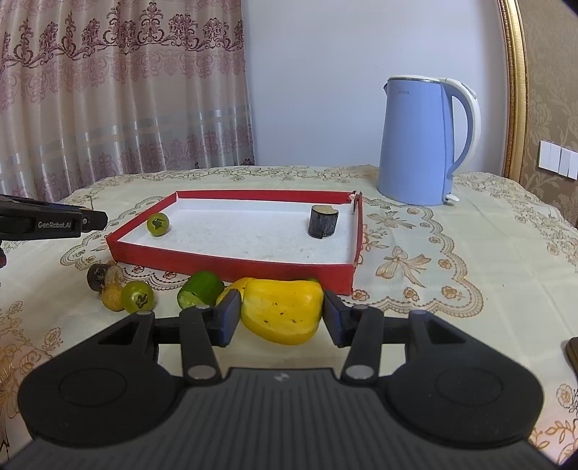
Q1. Which is nearer to the camera, would you say: the spot at column 491, row 205 or the tray at column 231, row 266?
A1. That would be the tray at column 231, row 266.

Q2. Which is nearer to the camera, would you say: the spot at column 77, row 104 or the spot at column 106, row 291?
A2. That would be the spot at column 106, row 291.

Q3. Which is nearer to the camera, would you say: the blue kettle at column 419, row 145 or the spot at column 276, row 268?
A3. That would be the spot at column 276, row 268.

Q4. Which is nearer to the camera, would you say: the brown fruit at column 113, row 297 or the spot at column 242, row 98?
A4. That would be the brown fruit at column 113, row 297.

